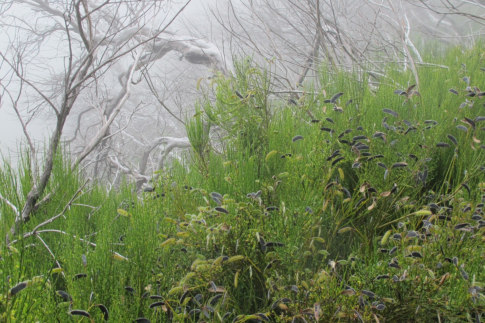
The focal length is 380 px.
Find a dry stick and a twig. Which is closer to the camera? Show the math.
Dry stick: at (53, 231), depth ≈ 118.9 cm
Twig: at (53, 217), depth ≈ 105.1 cm
Compare the depths: 105.1 < 118.9
Answer: twig
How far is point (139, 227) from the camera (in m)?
0.99
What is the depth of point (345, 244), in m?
1.29
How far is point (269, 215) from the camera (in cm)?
105.9
